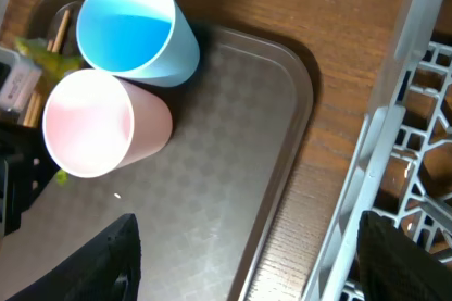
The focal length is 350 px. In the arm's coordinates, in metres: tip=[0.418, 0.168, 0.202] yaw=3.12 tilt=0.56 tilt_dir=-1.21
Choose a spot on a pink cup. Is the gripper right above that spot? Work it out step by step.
Pink cup: pixel (107, 120)
Going straight down, the gripper lands at: (310, 177)
Offset right in the picture ≈ -0.160 m
Offset up in the picture ≈ 0.046 m
Picture right, in the arm's axes = (cos(yaw), sin(yaw)) = (cos(3.12), sin(3.12)) = (-1.000, 0.022)
Picture up, in the arm's axes = (-sin(yaw), cos(yaw)) = (-0.022, -1.000)
Move = offset right × picture right + offset up × picture up = -0.160 × (-1.000, 0.022) + 0.046 × (-0.022, -1.000) = (0.159, -0.050) m
Goal = tip + move = (0.418, 0.168) + (0.159, -0.050) = (0.577, 0.118) m
Distance to move = √(0.159² + (-0.050)²) = 0.167 m
Lined up (within 0.02 m)? 0.167 ≥ 0.02, so no
